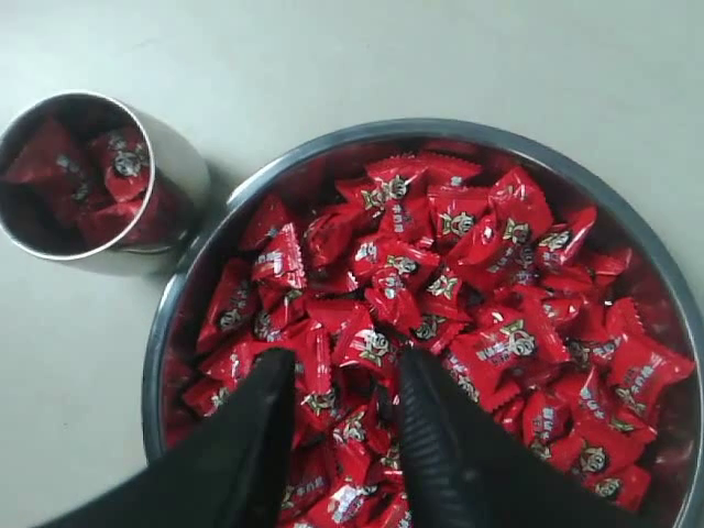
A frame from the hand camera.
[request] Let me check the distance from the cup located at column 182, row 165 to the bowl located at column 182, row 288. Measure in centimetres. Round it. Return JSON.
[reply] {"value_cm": 5}
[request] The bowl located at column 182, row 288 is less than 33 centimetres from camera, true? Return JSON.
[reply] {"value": true}
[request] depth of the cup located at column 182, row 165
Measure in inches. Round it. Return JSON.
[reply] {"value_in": 9}
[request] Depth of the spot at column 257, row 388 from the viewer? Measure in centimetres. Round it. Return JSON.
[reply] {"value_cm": 10}
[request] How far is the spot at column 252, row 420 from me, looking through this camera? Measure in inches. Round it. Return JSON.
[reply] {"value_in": 3}
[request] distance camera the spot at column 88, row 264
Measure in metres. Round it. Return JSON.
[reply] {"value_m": 0.21}
